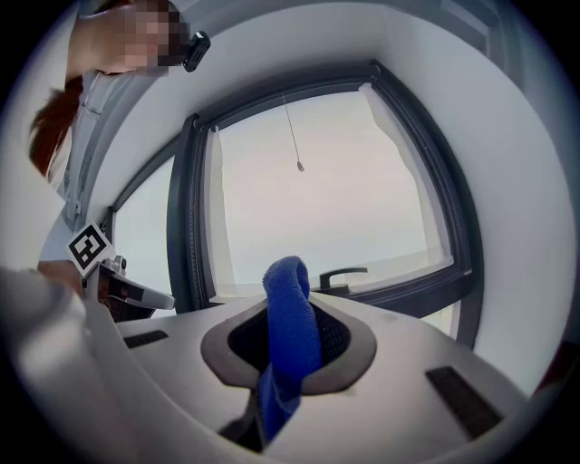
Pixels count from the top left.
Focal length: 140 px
Query: How far into the scene is the blue cloth located at (285, 291), counting from the camera in centimetres? Leave out the unit.
Result: 7.4
Query: Tell me the distance between the camera and the point at (168, 186). Use centimetres. Leave out the unit.
Result: 55.9
Query: what depth is the point at (274, 198) at
Use centimetres. Leave out the unit.
Result: 42.9
Query: How far into the scene is the point at (175, 296), counting from the camera in centimetres? Leave out the unit.
Result: 35.9
